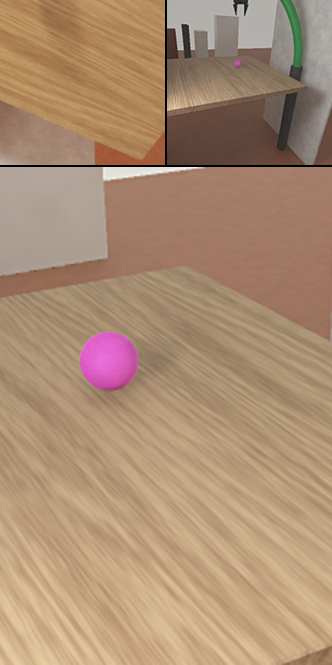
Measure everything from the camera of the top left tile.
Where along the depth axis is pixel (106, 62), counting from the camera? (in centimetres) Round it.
46 cm from the camera.
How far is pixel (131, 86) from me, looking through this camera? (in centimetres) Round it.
Somewhere near 47 cm.
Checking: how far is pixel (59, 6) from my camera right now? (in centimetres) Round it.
Roughly 43 cm from the viewpoint.
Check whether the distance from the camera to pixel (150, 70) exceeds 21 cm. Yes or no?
yes
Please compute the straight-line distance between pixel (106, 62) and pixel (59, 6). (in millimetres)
approx 120 mm
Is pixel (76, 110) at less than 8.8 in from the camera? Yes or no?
no
